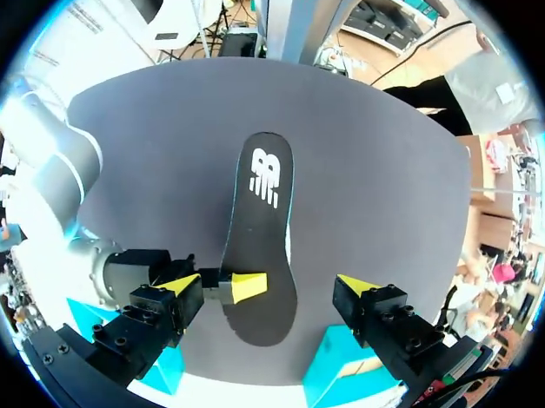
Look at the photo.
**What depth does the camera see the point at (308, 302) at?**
383mm.

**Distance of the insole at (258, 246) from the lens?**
Approximately 182mm.

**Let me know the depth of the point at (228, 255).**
179mm or so.

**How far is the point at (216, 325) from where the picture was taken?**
Around 375mm.

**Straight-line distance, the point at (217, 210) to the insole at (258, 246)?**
Looks like 204mm.

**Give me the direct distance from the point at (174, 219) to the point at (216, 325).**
That's roughly 283mm.

